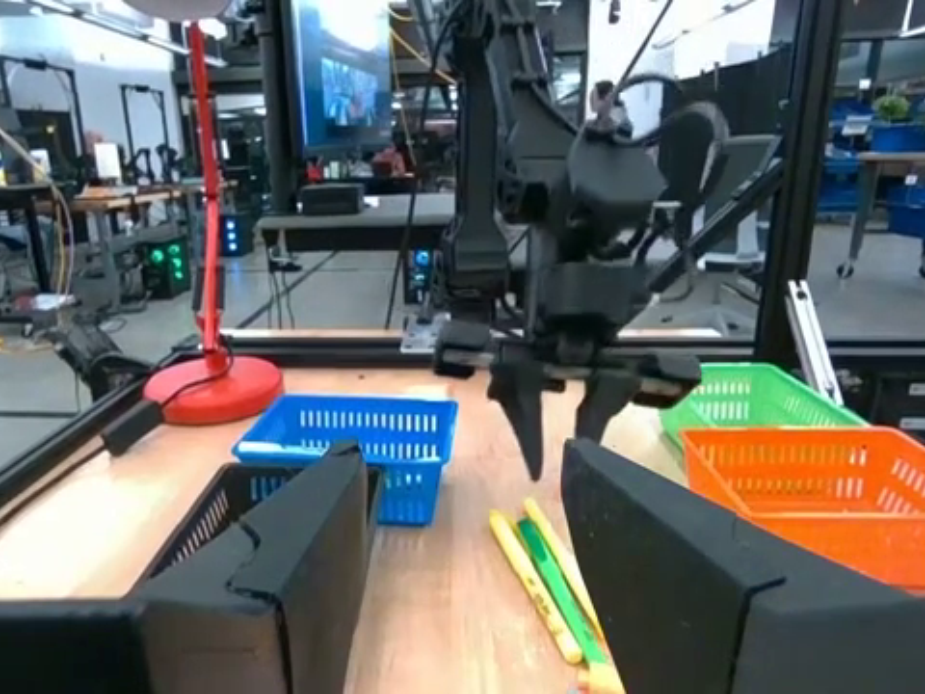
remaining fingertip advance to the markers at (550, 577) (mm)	209
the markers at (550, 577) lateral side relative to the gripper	right
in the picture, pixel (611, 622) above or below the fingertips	below
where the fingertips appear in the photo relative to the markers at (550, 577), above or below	above
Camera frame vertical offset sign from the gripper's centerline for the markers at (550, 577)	down
